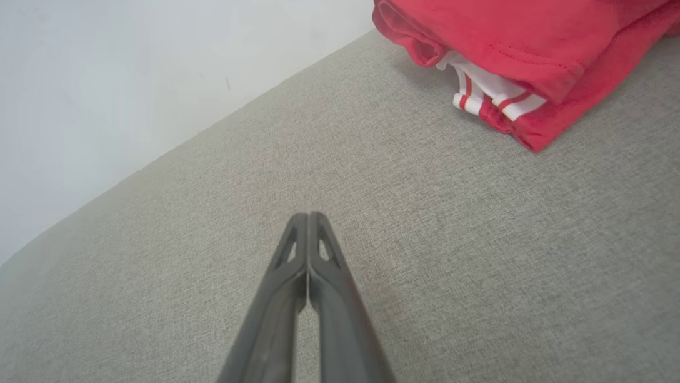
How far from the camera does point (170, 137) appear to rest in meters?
0.614

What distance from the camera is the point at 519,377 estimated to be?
113 millimetres

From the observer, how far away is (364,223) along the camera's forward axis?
0.186m

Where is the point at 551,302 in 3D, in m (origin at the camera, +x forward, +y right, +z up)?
(0.124, 0.085, -0.044)

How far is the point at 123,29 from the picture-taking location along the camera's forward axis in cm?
49.9

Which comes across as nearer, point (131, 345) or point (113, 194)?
point (131, 345)

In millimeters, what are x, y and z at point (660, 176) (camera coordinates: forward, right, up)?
(139, 140, 6)

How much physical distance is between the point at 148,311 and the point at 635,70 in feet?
1.129

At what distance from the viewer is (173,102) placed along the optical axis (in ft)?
1.900

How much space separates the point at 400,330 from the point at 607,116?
0.154 m

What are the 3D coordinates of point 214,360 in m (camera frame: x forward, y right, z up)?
(0.164, -0.072, -0.096)

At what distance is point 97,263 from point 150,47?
406mm

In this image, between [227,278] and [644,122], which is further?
[227,278]

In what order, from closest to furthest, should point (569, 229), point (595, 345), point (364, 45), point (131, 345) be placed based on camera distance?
point (595, 345) → point (569, 229) → point (131, 345) → point (364, 45)

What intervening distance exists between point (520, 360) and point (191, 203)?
275mm

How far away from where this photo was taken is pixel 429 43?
0.214 metres

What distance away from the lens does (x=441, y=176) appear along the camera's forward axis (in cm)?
18.5

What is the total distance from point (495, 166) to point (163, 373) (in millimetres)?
229

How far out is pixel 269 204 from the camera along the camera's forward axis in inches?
9.12

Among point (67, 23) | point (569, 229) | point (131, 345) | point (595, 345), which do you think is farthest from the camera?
point (67, 23)

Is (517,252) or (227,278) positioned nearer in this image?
(517,252)

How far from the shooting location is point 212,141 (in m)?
0.388

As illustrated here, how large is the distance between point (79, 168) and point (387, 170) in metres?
0.701
